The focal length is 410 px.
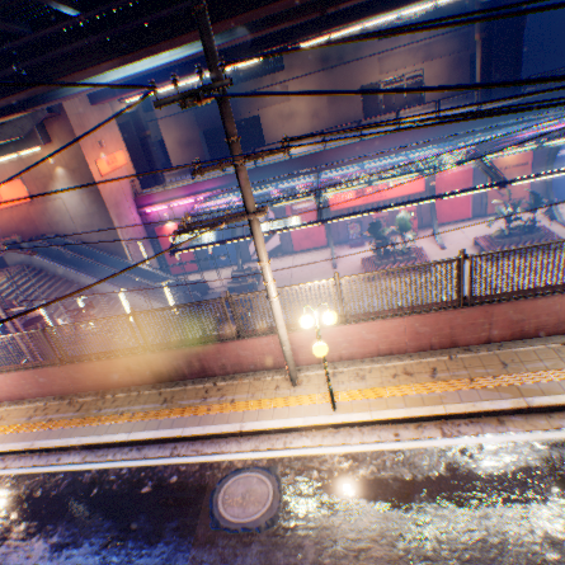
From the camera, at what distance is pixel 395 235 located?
32.3 m

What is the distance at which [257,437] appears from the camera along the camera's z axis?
8382 millimetres

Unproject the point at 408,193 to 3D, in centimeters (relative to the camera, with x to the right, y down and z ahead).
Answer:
(879, -612, 3083)

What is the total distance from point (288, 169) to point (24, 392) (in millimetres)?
24098

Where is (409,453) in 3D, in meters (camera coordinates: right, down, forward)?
(2.30, 3.16, 7.35)

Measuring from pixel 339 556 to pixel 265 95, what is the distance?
6342 millimetres

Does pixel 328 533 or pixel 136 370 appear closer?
pixel 328 533

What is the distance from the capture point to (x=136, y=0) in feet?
38.3

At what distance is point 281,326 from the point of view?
342 inches

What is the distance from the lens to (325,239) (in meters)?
32.8

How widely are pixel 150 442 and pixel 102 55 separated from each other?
37.3 ft

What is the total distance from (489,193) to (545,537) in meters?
28.8

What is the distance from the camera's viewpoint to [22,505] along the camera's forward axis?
7840 mm

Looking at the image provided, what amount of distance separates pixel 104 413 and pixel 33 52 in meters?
11.1

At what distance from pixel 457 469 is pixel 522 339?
3749 mm

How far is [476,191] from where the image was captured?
1723 centimetres

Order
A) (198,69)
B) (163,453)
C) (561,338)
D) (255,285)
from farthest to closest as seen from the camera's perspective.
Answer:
(255,285)
(561,338)
(163,453)
(198,69)

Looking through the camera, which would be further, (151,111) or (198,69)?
(151,111)

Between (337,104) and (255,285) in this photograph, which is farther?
(337,104)

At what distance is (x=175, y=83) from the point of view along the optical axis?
17.2ft

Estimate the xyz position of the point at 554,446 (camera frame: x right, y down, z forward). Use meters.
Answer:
(4.54, 2.79, 6.99)

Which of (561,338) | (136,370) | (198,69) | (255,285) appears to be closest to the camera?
(198,69)

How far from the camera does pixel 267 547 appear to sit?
6161mm
